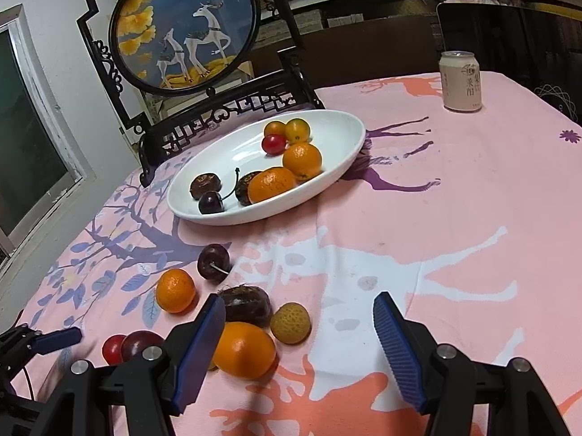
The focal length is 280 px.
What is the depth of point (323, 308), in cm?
17.7
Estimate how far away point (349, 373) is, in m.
0.138
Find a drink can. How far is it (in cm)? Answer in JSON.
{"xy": [460, 80], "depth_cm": 30.8}
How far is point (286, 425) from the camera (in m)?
0.124
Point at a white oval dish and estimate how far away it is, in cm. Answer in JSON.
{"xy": [341, 131], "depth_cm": 34.2}
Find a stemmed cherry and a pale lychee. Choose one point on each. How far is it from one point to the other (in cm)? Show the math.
Stemmed cherry: at (214, 262), depth ≈ 21.6 cm
Pale lychee: at (289, 321), depth ≈ 15.7 cm
Offset in the image plane ≈ 6.9 cm
Depth offset = 21.6 - 15.7 = 5.9 cm
Straight-line distance = √(offset in the image plane² + depth offset²) = √(6.9² + 5.9²) = 9.1 cm
